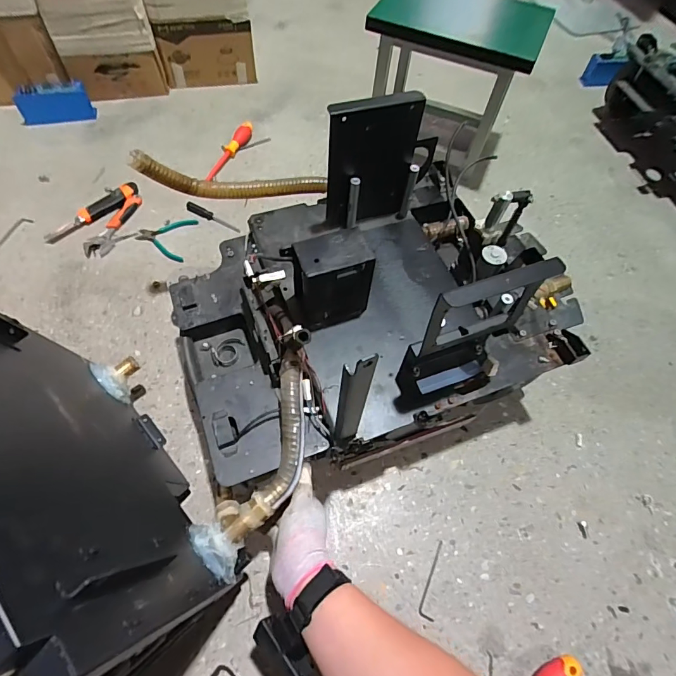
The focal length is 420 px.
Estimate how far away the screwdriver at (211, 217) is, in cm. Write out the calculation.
Edges: (185, 204), (240, 231)
True span parallel to the image plane: about 13.4 cm
Span in the image = sqrt((240 - 185)^2 + (231 - 204)^2) = 61 px
Distance = focal length * true span / span in the image = 420 * 13.4 / 61 = 92.3 cm
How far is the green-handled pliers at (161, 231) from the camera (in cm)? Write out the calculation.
Edges: (137, 239), (198, 222)
True span parallel to the image plane: about 13.5 cm
Span in the image = sqrt((198 - 137)^2 + (239 - 222)^2) = 63 px
Distance = focal length * true span / span in the image = 420 * 13.5 / 63 = 90.0 cm
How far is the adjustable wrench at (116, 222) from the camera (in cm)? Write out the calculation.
Edges: (142, 199), (86, 257)
True span parallel to the image plane: about 17.1 cm
Span in the image = sqrt((142 - 86)^2 + (257 - 199)^2) = 81 px
Distance = focal length * true span / span in the image = 420 * 17.1 / 81 = 88.7 cm
